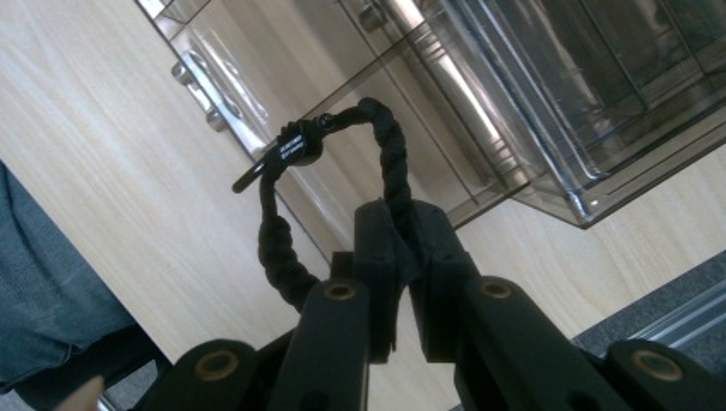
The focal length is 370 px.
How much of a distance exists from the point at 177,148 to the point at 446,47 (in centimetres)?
16.1

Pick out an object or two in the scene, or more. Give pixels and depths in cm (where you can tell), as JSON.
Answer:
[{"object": "small black tag", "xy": [285, 154], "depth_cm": 12.6}, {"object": "box", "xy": [550, 95]}]

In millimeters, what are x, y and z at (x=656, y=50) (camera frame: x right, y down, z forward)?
(148, -78, 186)

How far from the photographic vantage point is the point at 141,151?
21.7cm

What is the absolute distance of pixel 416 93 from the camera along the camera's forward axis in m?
0.200

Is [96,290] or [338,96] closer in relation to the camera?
[338,96]

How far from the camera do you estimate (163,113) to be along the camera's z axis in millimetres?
213

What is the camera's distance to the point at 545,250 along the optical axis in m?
0.209

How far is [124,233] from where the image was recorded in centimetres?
22.7

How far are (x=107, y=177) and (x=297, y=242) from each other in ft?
0.397

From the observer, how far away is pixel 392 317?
0.081 metres

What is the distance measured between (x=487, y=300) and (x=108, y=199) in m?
0.237

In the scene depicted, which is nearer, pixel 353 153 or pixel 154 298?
pixel 353 153

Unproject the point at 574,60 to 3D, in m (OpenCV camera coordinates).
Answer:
(0.109, -0.074, 0.190)

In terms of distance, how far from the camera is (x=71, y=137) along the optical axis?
0.219 metres

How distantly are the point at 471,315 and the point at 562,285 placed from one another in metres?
0.175

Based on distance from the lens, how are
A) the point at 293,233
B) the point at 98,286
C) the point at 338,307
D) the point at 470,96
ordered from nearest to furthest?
the point at 338,307 → the point at 470,96 → the point at 293,233 → the point at 98,286

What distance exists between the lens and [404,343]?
22.5 centimetres
